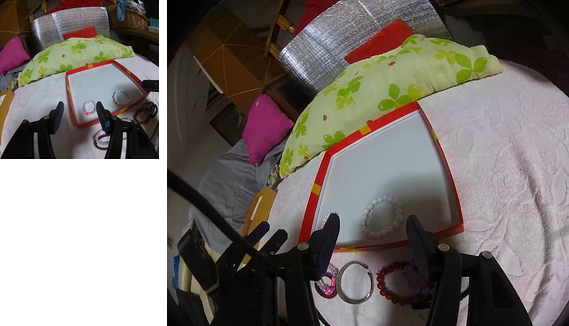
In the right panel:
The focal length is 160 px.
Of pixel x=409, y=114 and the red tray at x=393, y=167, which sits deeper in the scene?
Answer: Pixel x=409, y=114
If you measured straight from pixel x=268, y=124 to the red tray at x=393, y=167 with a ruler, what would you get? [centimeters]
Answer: Roughly 82.7 centimeters
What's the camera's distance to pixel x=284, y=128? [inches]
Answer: Roughly 29.3 inches
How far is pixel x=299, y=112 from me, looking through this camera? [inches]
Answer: Roughly 36.0 inches
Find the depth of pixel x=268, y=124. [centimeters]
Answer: Roughly 71.1 centimeters
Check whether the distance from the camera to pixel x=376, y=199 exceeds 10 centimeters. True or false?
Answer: True
